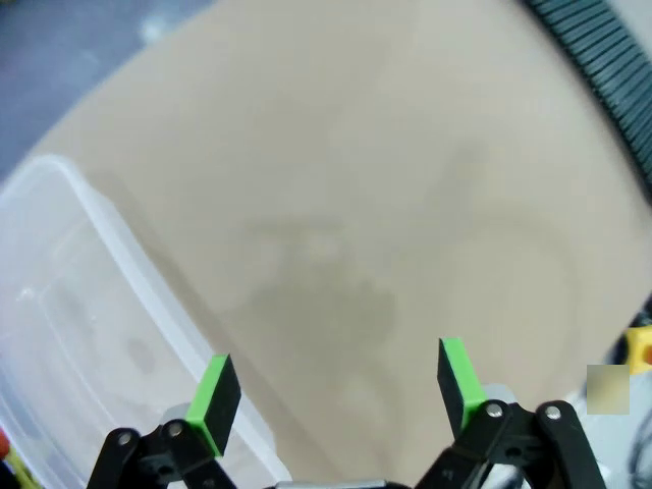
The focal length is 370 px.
1. Tell me the distance from the viewpoint to the box at (71, 326). Use centimetres. A rough figure will do. Reply in plain English.
It's roughly 31 cm from the lens.
2. distance from camera to the spot at (299, 275) (centimetres)? A rough figure will do. Reply in plain English.
It's 33 cm away.
3. How far is the box at (71, 326) located from the spot at (299, 275) (centimetres)? A rough figure will do. Reply in plain English.
Roughly 24 cm.
